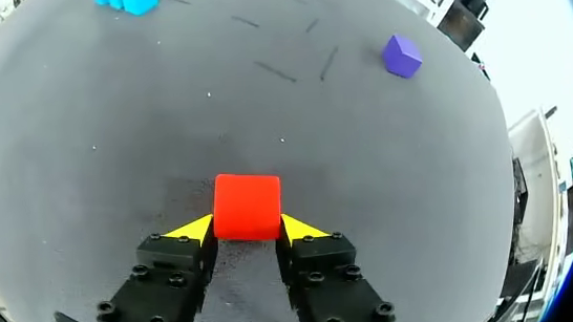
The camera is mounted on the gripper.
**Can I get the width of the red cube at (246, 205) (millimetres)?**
Just about 30 mm.

